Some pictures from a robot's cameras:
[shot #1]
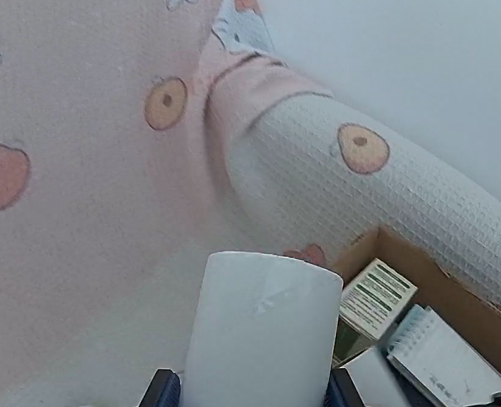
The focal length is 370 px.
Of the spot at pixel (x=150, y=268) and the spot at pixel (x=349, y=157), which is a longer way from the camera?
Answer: The spot at pixel (x=150, y=268)
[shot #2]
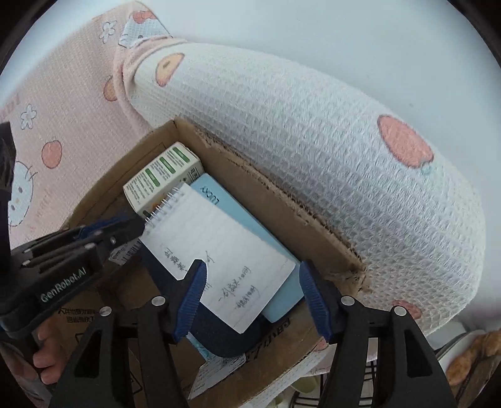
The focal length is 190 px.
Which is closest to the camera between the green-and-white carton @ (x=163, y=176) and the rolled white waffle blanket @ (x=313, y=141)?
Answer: The rolled white waffle blanket
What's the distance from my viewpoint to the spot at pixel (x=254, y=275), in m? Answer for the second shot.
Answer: Around 0.166 m
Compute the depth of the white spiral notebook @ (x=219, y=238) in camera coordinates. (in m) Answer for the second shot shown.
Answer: Around 0.177 m
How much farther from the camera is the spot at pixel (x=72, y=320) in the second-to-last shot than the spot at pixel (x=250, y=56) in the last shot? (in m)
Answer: 0.202 m
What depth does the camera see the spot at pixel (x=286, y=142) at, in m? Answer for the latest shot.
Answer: Around 0.138 m
